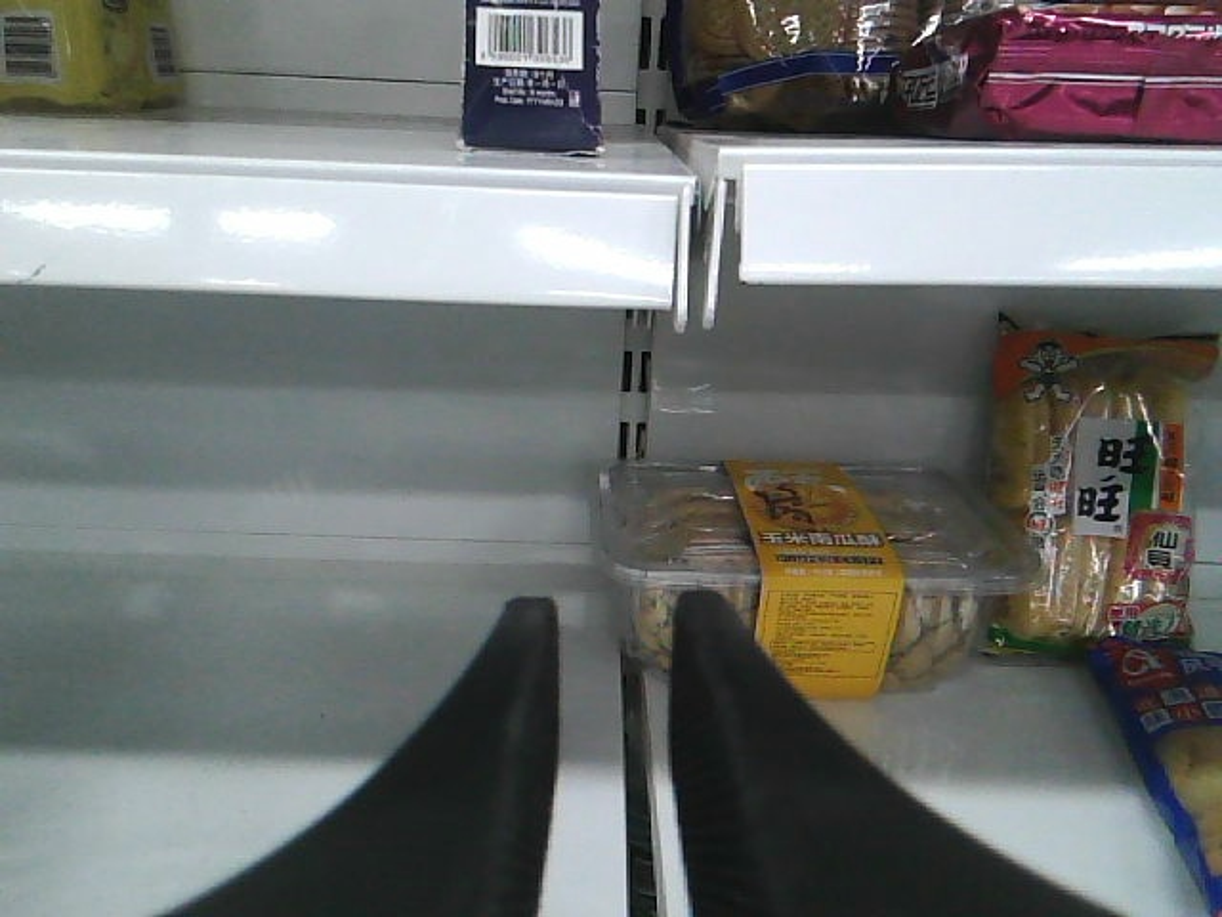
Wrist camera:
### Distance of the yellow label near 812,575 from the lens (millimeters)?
Roughly 481 millimeters from the viewpoint.

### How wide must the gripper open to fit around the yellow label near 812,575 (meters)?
0.075 meters or so.

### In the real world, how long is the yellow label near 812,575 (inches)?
5.8 inches.

